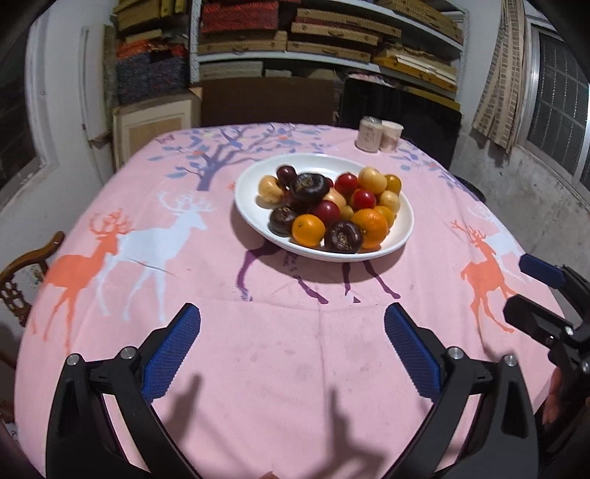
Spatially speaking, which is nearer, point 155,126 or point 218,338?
point 218,338

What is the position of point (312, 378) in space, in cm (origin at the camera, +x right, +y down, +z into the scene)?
(1.7, 11.2, 16.2)

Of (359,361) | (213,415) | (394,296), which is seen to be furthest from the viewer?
(394,296)

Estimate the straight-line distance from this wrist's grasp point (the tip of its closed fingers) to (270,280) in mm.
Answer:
106

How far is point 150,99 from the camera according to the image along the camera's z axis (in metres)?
1.019

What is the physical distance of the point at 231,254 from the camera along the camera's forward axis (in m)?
0.255

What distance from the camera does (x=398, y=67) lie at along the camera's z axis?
3.303 ft

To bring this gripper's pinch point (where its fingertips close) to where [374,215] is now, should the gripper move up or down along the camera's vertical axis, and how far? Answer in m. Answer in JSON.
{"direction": "up", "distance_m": 0.066}

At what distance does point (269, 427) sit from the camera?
0.127m

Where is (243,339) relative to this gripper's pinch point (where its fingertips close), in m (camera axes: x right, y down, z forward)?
(-0.042, 0.050, 0.053)

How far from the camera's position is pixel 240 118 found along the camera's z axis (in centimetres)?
121.6

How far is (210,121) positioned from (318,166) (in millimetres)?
1142

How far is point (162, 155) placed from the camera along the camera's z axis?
0.458 m

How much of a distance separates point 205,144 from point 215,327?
0.470m

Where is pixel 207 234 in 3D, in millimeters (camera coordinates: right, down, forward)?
(-107, -10, 275)

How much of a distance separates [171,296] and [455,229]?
1.404ft

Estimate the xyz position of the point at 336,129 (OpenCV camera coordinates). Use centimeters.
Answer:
(14.6, -37.0, 66.5)

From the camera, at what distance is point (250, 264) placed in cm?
24.7

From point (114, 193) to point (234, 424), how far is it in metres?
0.415

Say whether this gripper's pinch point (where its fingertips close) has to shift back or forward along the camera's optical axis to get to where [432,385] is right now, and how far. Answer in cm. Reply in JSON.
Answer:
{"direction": "back", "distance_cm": 7.6}

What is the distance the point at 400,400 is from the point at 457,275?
0.632ft

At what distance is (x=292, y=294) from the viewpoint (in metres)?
0.224

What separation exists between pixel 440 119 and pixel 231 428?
1869mm

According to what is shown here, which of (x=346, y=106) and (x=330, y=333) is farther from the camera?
(x=346, y=106)

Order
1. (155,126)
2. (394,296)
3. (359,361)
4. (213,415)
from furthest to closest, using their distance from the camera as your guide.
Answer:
(155,126)
(394,296)
(359,361)
(213,415)

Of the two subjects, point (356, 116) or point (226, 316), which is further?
point (356, 116)

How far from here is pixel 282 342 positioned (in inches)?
7.32
